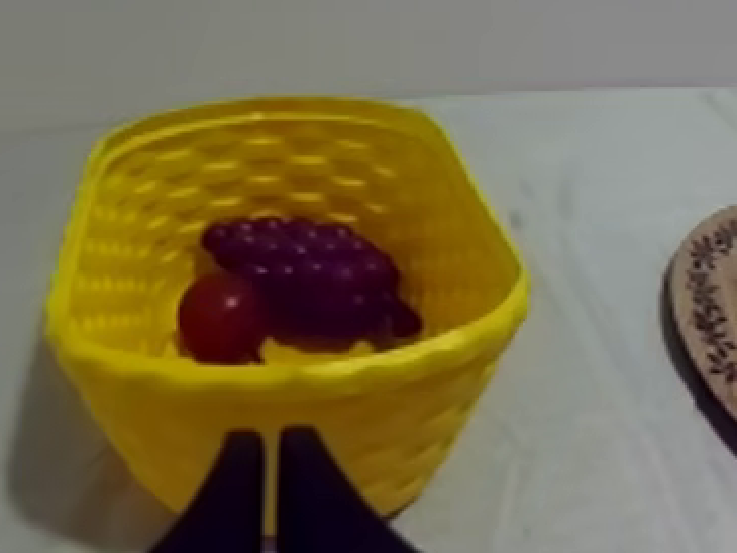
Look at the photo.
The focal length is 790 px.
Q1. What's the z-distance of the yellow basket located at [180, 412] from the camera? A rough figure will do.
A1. 253 millimetres.

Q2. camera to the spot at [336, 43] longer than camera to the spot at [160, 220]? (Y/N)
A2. Y.

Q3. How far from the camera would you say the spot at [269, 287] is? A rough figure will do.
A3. 406 millimetres.

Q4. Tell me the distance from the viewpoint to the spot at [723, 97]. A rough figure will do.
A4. 682 millimetres.

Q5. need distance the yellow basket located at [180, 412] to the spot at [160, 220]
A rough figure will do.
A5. 195 millimetres.

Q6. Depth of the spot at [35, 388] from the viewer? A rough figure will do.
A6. 393 millimetres.

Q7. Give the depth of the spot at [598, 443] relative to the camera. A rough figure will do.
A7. 362 millimetres.

